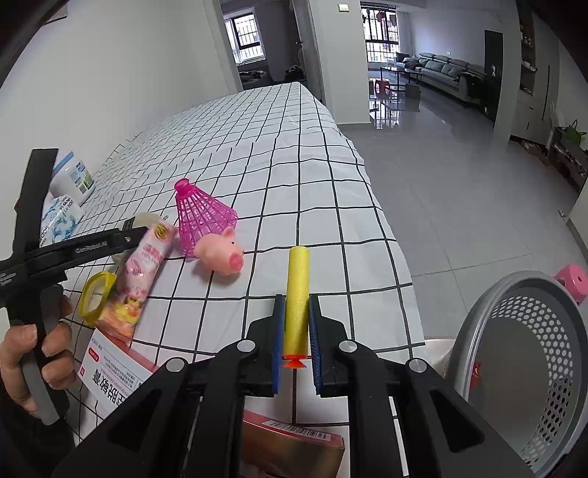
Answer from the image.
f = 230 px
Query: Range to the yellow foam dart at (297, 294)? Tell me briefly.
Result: Around 12.1 centimeters.
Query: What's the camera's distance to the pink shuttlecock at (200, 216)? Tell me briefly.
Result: 19.4 centimeters from the camera.
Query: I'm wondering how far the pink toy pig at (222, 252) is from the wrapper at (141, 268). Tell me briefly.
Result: They're about 8.6 centimeters apart.
